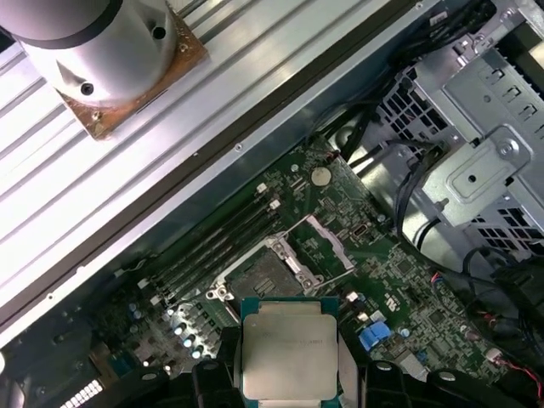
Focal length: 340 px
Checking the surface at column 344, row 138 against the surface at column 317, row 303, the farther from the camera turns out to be the surface at column 344, row 138.
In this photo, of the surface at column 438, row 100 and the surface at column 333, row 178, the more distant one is the surface at column 333, row 178.
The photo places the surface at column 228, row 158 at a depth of 195mm.
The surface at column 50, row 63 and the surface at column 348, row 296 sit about 349mm from each other.
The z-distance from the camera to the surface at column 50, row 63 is 305mm.
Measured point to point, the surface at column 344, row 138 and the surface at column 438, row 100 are 111mm apart.
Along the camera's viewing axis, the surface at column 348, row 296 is 318mm out.
